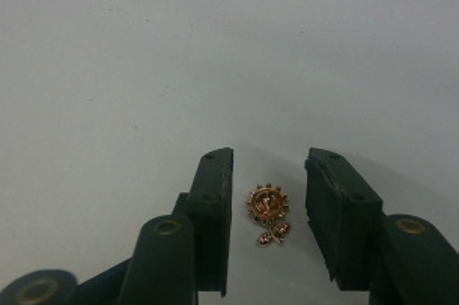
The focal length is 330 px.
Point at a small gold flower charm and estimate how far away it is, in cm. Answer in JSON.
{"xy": [267, 205], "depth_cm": 11.8}
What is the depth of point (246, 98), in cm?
13.2
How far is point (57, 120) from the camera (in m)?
0.142
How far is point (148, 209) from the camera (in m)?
0.127
